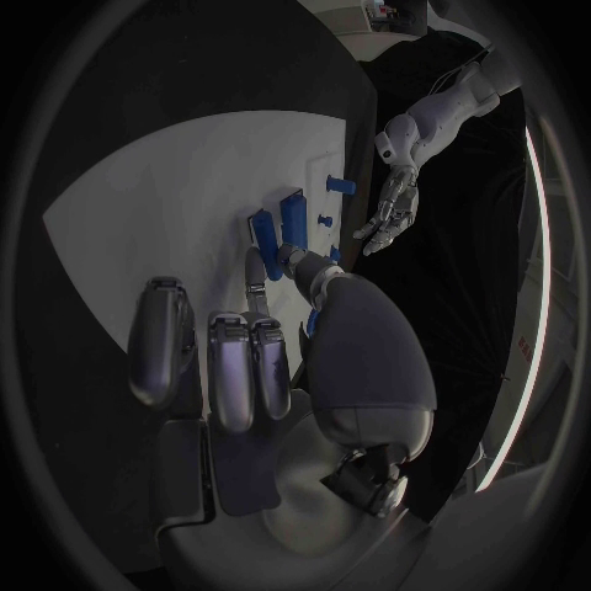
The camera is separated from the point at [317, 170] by 20cm.
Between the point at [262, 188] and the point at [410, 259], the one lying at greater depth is the point at [410, 259].
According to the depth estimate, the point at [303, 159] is 18cm from the camera.
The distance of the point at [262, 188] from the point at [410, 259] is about 76cm.
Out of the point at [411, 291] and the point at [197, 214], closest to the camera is the point at [197, 214].
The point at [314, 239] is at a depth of 25cm.
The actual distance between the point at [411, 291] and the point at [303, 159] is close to 75cm.
